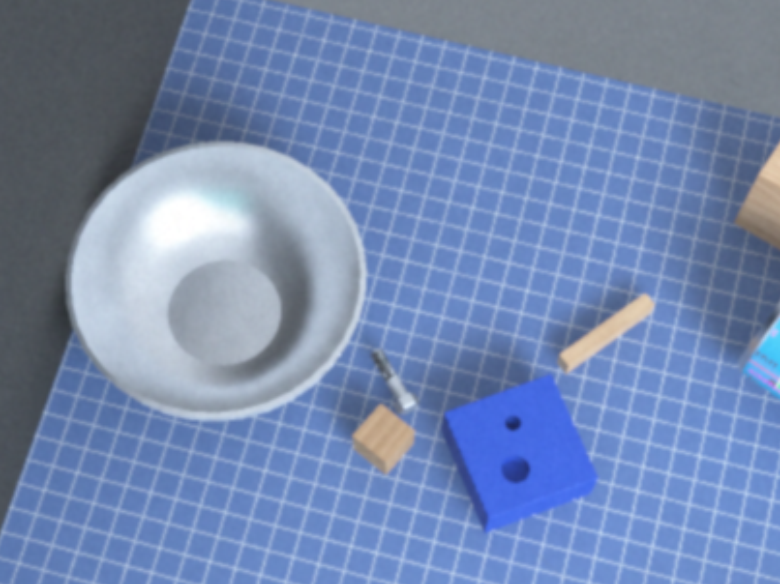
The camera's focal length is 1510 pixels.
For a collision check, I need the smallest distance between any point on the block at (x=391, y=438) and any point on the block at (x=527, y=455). around 0.7 inches
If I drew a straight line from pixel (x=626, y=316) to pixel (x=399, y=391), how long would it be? around 5.3 inches
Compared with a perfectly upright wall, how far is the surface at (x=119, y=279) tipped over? around 44 deg
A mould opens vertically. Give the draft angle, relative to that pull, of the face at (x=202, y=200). around 41 deg
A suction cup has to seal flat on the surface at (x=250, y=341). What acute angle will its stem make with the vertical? around 0 deg
